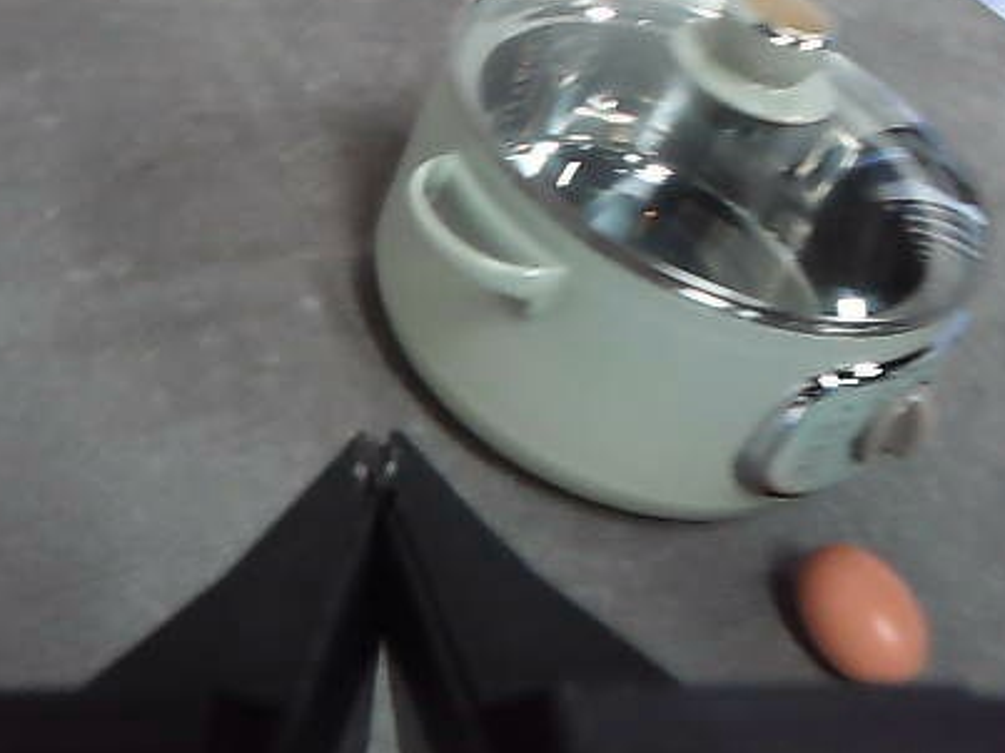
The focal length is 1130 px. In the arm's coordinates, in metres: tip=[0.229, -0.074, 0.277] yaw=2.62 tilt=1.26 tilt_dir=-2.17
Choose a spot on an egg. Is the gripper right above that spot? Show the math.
Egg: pixel (861, 614)
Where the gripper would land: below the image
Gap right in the image: about 0.251 m
Gap up in the image: about 0.169 m
Image right, in the arm's axes = (cos(yaw), sin(yaw)) = (cos(2.62), sin(2.62)) = (-0.867, 0.498)
Image up, in the arm's axes = (-sin(yaw), cos(yaw)) = (-0.498, -0.867)
Move = gap right * image right + gap up * image up = 0.251 * (-0.867, 0.498) + 0.169 * (-0.498, -0.867) = (-0.302, -0.022) m
New position = tip + move = (0.229, -0.074) + (-0.302, -0.022) = (-0.073, -0.096) m
Distance to move = sqrt((-0.302)^2 + (-0.022)^2) = 0.303 m
Lined up (within 0.02 m)? 0.303 >= 0.02, so no
